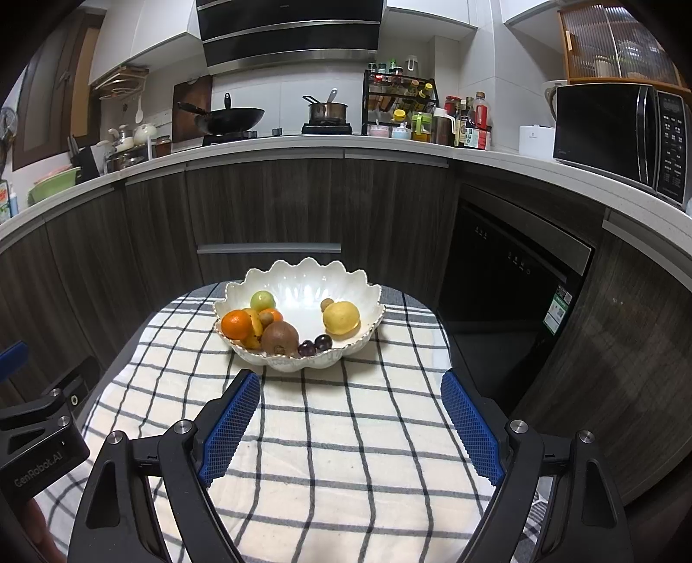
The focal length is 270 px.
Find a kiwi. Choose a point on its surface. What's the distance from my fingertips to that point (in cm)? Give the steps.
Where the fingertips would meet: at (352, 371), depth: about 12.9 cm
Kiwi: at (280, 338), depth: about 37.2 cm
Forward = object depth - fingertip depth = 37.2 - 12.9 = 24.3 cm
Right of the fingertips: about -10.1 cm
Down from the fingertips: about 2.2 cm
Total distance = sqrt(forward^2 + right^2 + down^2) = sqrt(24.3^2 + (-10.1)^2 + 2.2^2) = 26.4 cm
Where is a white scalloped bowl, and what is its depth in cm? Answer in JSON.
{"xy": [303, 277], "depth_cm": 54.3}
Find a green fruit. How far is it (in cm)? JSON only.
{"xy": [263, 300], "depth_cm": 45.9}
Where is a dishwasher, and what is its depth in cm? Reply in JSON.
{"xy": [510, 277], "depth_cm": 54.3}
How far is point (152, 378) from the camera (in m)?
0.332
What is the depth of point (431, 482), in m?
0.237
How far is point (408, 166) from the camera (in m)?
0.805
